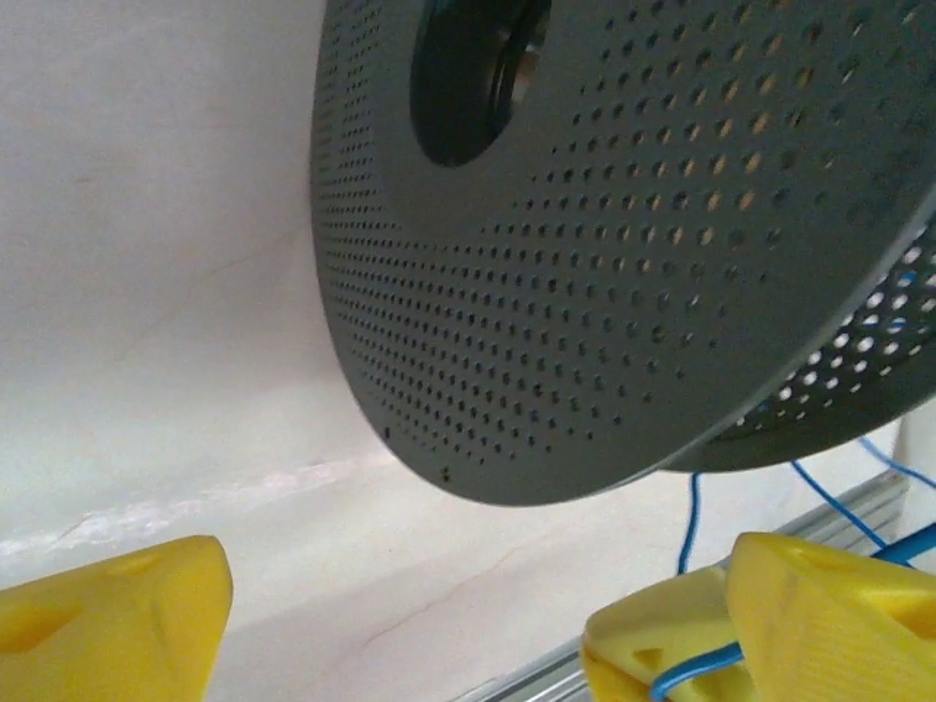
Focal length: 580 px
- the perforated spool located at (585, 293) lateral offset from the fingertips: 17 mm right
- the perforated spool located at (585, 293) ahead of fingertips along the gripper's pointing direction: 19 mm
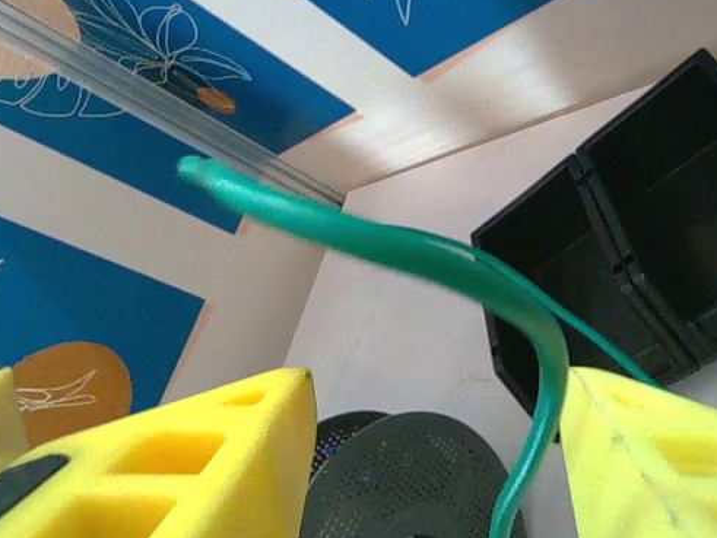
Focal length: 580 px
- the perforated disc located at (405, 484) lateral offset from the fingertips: 19 mm left
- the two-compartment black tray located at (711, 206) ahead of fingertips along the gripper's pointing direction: 313 mm
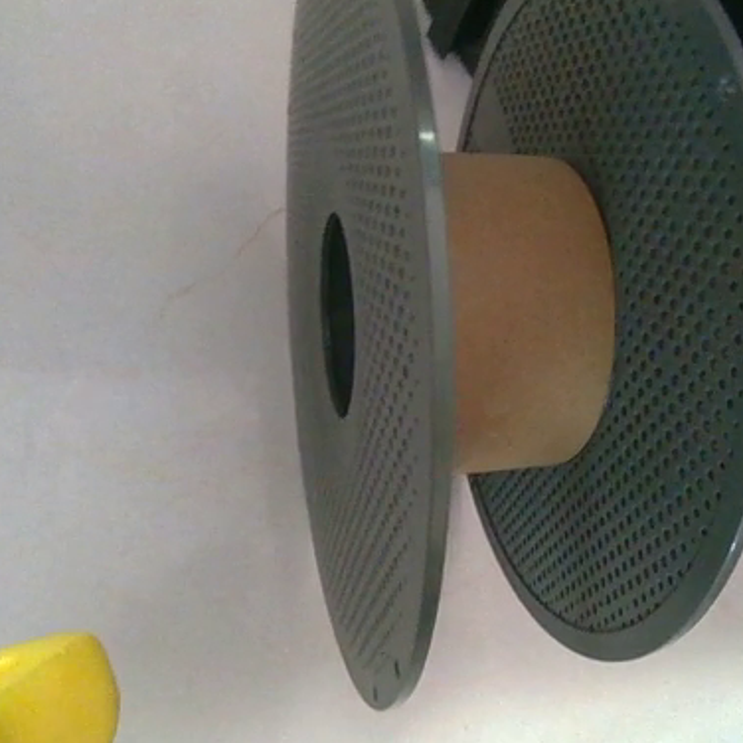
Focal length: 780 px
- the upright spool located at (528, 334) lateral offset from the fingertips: 6 mm right
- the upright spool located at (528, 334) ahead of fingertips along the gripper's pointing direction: 84 mm
